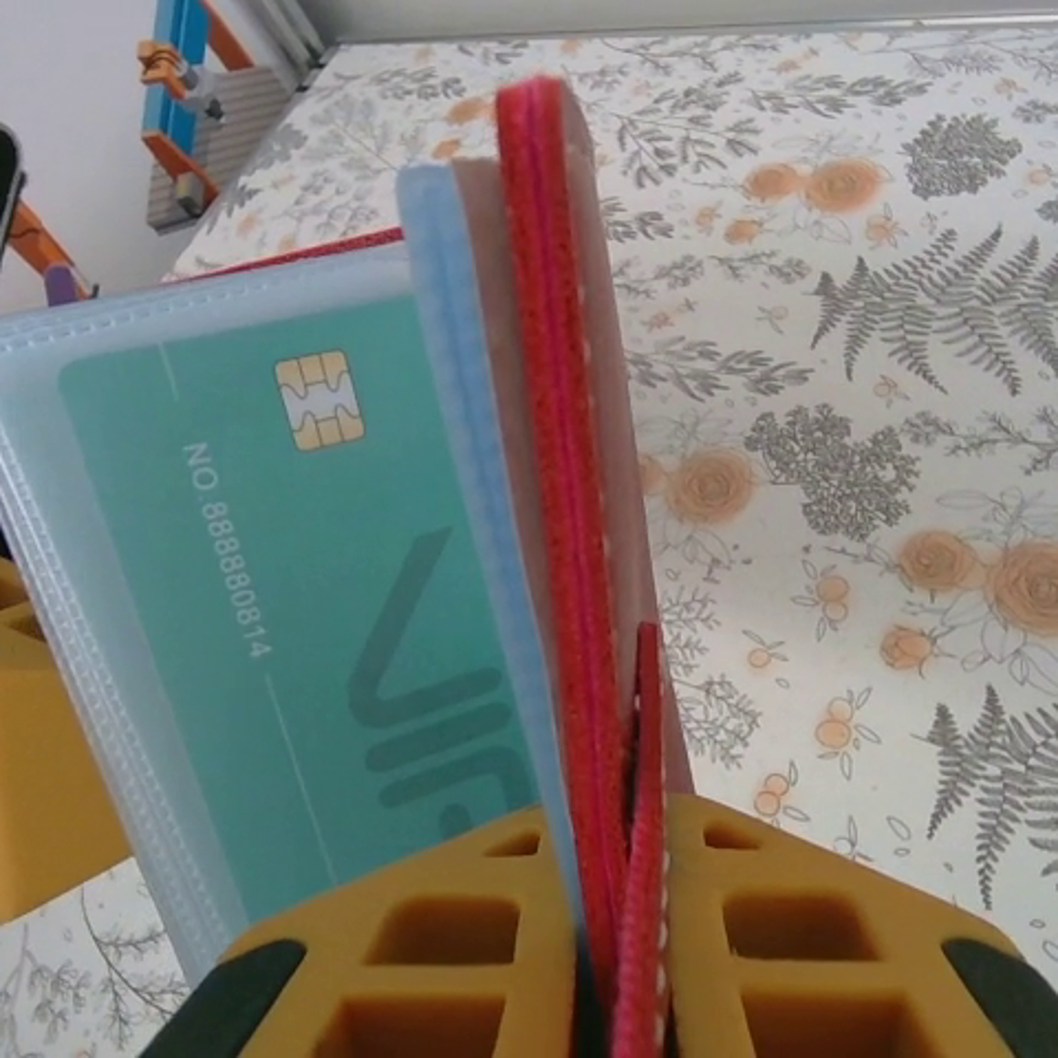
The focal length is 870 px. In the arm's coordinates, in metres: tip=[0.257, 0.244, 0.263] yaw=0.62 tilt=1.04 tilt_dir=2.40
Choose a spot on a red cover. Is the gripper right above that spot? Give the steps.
Red cover: at (569, 375)
Where the gripper would land: (865, 984)
Gap right in the picture ≈ 0.015 m, after correcting for the viewing angle (in raw pixels, the point is left of the landing spot)
Gap up in the picture ≈ 0.020 m
Picture right, in the arm's axes = (cos(yaw), sin(yaw)) = (cos(0.62), sin(0.62)) = (0.814, 0.581)
Picture up, in the arm's axes = (-sin(yaw), cos(yaw)) = (-0.581, 0.814)
Move = gap right * picture right + gap up * picture up = 0.015 * (0.814, 0.581) + 0.020 * (-0.581, 0.814) = (0.001, 0.025) m
Target = tip + move = (0.257, 0.244) + (0.001, 0.025) = (0.258, 0.269) m
Length of the move = sqrt(0.001^2 + 0.025^2) = 0.025 m
Lined up (within 0.02 m)? 0.025 >= 0.02, so no
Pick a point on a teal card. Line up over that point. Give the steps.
Teal card: at (305, 640)
Where the gripper would land: (865, 984)
Gap right in the picture ≈ -0.039 m
Gap up in the picture ≈ 0.026 m
Picture right, in the arm's axes = (cos(yaw), sin(yaw)) = (cos(0.62), sin(0.62)) = (0.814, 0.581)
Picture up, in the arm's axes = (-sin(yaw), cos(yaw)) = (-0.581, 0.814)
Move = gap right * picture right + gap up * picture up = -0.039 * (0.814, 0.581) + 0.026 * (-0.581, 0.814) = (-0.047, -0.001) m
Target = tip + move = (0.257, 0.244) + (-0.047, -0.001) = (0.210, 0.243) m
Length of the move = sqrt((-0.047)^2 + (-0.001)^2) = 0.047 m
Already lined up (within 0.02 m)? 0.047 >= 0.02, so no
